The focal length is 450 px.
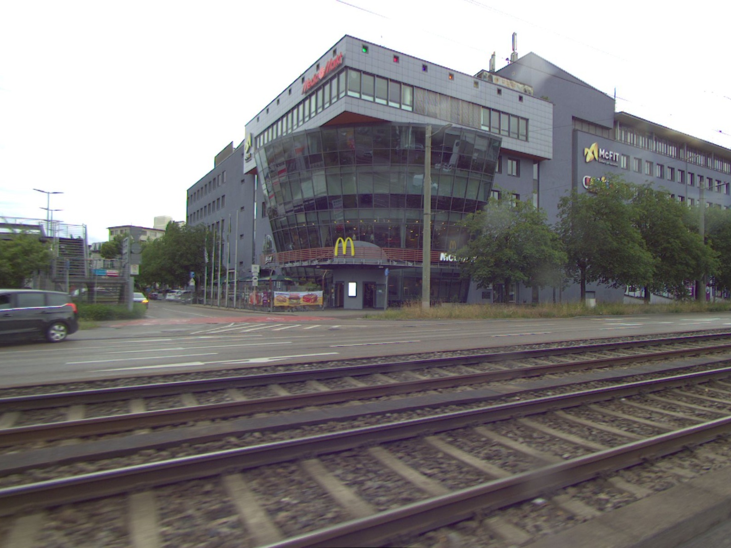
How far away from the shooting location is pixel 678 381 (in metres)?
6.95

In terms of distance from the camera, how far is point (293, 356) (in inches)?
323

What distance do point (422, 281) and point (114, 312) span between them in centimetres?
1741

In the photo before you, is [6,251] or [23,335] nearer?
[23,335]

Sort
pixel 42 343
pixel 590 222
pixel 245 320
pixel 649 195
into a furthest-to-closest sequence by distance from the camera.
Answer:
pixel 649 195 → pixel 590 222 → pixel 245 320 → pixel 42 343

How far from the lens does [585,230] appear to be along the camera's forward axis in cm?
3235

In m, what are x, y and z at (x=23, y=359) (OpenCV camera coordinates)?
(-7.04, 1.68, 9.32)

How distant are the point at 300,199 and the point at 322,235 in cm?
379

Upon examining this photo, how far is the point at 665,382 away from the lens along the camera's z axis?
6710 mm

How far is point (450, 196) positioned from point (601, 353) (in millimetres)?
31749

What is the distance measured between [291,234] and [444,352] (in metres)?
41.2

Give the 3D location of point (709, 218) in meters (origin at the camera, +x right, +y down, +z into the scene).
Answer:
(32.03, -4.97, 41.58)

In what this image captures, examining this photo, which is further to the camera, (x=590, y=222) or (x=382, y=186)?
(x=382, y=186)

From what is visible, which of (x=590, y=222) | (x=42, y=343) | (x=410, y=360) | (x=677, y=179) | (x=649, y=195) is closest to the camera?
(x=410, y=360)

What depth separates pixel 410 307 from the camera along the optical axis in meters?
26.9

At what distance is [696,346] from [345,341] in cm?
857

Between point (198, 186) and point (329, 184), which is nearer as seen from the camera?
point (329, 184)

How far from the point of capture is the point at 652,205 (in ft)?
121

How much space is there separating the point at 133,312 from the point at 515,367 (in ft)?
75.9

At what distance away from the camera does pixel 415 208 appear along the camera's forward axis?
3997 centimetres

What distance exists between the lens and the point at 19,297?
1348cm

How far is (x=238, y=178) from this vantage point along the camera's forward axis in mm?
60657

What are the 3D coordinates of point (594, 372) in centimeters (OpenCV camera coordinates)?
(365, 151, 712)
